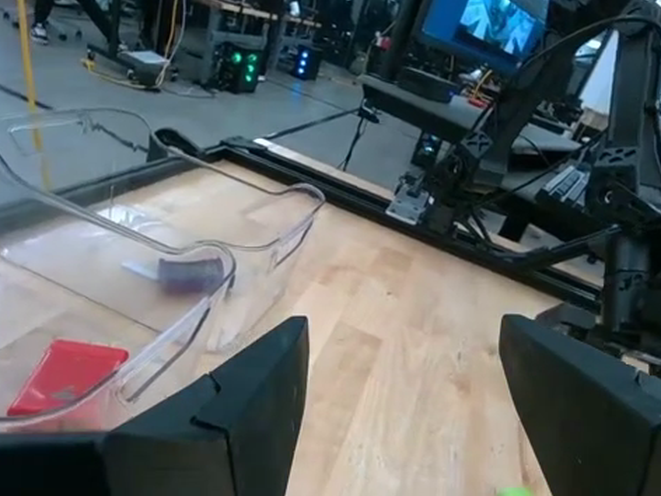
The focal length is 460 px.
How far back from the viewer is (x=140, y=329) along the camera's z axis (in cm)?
36.9

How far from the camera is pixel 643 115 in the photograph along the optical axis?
0.443 m

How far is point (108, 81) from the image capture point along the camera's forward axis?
151.71 inches

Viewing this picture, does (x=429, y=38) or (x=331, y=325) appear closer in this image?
(x=331, y=325)

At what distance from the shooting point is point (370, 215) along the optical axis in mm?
710

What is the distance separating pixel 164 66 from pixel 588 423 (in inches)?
184.69

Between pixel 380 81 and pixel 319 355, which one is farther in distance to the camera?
pixel 380 81

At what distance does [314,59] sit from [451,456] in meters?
5.428

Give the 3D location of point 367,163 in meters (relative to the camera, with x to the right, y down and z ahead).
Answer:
(0.284, -0.638, 3.421)

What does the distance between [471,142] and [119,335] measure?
504mm

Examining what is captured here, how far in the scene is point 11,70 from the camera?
340.5 cm

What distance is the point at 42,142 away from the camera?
1.427 feet

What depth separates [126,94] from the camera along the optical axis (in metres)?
3.700

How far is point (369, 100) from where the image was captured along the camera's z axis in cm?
119.9

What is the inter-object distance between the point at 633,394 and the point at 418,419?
0.326 meters

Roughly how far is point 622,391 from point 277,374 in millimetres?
55

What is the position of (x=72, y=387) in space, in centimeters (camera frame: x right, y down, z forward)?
(-14.7, 8.0, 26.7)

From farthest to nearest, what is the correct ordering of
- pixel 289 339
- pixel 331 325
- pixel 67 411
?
1. pixel 331 325
2. pixel 67 411
3. pixel 289 339

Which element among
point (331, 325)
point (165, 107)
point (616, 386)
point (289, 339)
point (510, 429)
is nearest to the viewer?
point (616, 386)

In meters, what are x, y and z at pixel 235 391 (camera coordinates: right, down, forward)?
(-0.014, 0.022, 0.070)

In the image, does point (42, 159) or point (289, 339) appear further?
point (42, 159)

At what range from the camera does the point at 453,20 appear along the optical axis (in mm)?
1038

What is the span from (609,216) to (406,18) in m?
0.810
